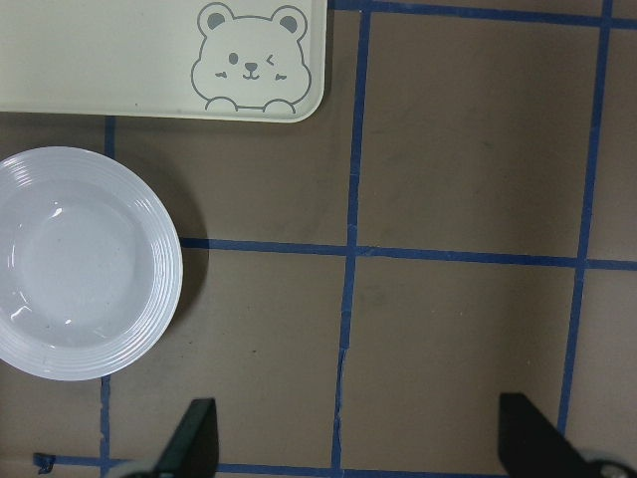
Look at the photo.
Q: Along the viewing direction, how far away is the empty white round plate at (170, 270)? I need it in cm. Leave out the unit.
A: 44.5
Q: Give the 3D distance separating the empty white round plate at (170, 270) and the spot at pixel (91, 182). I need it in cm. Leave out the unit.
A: 11.1
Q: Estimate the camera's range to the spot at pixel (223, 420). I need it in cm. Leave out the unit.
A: 48.6
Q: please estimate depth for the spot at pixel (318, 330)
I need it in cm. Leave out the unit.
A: 47.8
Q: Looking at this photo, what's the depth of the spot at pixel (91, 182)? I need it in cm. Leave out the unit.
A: 43.5
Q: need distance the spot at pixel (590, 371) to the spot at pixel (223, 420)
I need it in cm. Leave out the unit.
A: 39.4
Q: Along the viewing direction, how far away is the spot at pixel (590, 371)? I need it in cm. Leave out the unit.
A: 48.9
